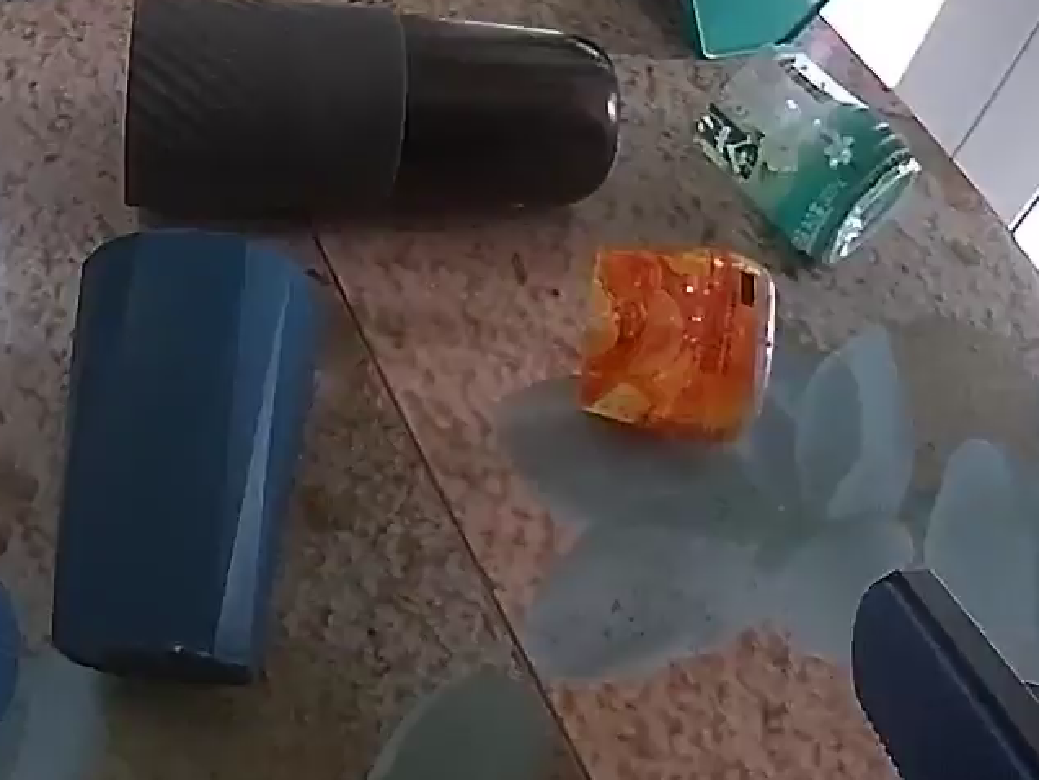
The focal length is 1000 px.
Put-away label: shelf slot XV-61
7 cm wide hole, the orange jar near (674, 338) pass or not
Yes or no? Yes.
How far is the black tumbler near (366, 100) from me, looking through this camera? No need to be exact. Its depth is about 33 cm.
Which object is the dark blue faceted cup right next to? It is next to the black tumbler, just below it in the photo.
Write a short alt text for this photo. Several cups and containers lie on a speckled stone-like surface, seen from a gripper camera.
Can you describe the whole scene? A black tumbler, a dark blue faceted cup, a shiny orange container and a green and clear container lie on a speckled brownish surface. Pale grey-green leaf-like shapes cover part of the surface, and a thin dark line runs diagonally across it. Dark blue gripper parts show at the lower edges, and part of a teal object is visible at the top.
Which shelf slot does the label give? XV-61
